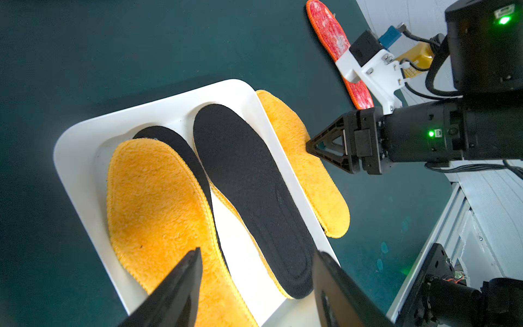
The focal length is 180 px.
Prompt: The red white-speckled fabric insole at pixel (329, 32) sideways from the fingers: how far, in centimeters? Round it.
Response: Right 13 cm.

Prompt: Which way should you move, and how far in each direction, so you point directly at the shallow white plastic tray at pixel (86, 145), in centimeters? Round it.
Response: Left 15 cm; up 3 cm.

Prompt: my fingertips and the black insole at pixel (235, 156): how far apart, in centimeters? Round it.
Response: Approx. 13 cm.

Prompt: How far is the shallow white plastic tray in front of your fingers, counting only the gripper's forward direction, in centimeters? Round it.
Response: Approx. 8 cm.

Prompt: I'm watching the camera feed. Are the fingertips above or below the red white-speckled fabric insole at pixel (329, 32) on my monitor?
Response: Below.

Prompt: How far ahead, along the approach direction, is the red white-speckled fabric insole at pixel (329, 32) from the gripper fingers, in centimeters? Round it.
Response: Approx. 35 cm.

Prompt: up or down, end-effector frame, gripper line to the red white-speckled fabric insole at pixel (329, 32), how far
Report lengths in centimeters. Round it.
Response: Up 13 cm.

